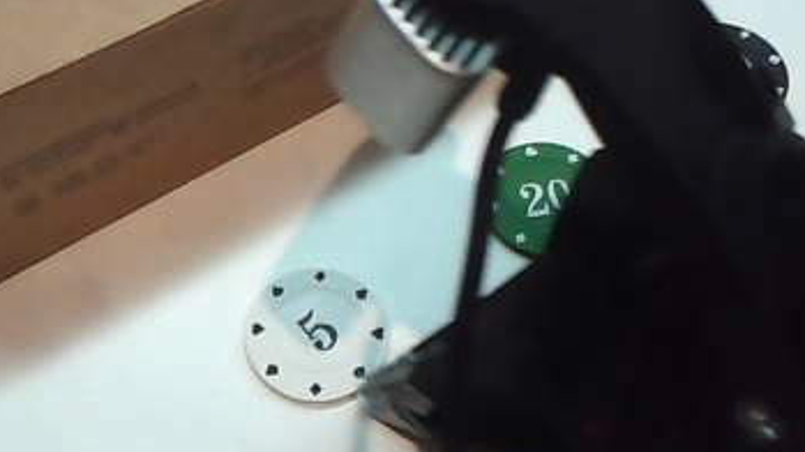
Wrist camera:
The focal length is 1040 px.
> I'm wondering whether the white chip is less wide than 4.9 cm. True or false?
True
> How long would a straight line from the white chip near [317, 326] to the box near [14, 61] be, in cm?
About 10.2 cm.
> Which is nearest the camera out of the box and the white chip?
Looks like the box.
